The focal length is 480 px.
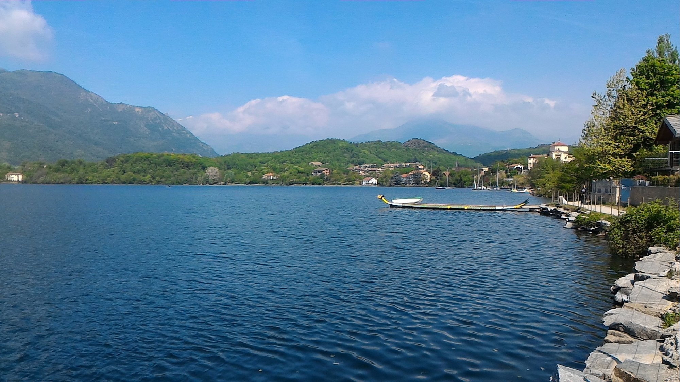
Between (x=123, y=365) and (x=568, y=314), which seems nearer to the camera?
(x=123, y=365)

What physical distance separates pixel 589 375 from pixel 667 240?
1671 cm

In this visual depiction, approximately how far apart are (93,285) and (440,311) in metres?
13.5

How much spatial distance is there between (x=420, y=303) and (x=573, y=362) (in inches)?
227

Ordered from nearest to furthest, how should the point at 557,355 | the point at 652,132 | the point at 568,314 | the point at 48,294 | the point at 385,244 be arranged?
the point at 557,355
the point at 568,314
the point at 48,294
the point at 385,244
the point at 652,132

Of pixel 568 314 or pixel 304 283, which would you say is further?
pixel 304 283

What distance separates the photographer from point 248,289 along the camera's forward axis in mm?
17766

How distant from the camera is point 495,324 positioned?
518 inches

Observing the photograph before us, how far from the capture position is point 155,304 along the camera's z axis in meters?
15.9

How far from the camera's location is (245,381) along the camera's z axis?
990 cm

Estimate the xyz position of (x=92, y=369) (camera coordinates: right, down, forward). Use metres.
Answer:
(-5.59, 4.04, 10.75)

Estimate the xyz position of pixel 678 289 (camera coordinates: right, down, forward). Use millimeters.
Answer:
(9114, 2658, 12812)

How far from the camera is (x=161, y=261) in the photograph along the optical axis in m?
23.9

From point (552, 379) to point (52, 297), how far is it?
16.2 meters

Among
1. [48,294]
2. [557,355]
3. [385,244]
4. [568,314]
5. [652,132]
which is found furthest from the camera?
[652,132]

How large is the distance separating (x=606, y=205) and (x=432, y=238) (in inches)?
979

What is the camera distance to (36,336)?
12.8 meters

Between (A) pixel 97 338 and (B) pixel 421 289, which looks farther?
(B) pixel 421 289

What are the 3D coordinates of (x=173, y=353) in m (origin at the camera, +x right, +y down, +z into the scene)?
(-4.03, 3.94, 11.52)

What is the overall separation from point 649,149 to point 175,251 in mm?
42438

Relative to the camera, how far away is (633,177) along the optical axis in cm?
4406

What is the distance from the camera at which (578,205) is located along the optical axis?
56.9 metres

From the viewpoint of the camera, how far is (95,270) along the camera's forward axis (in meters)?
21.8
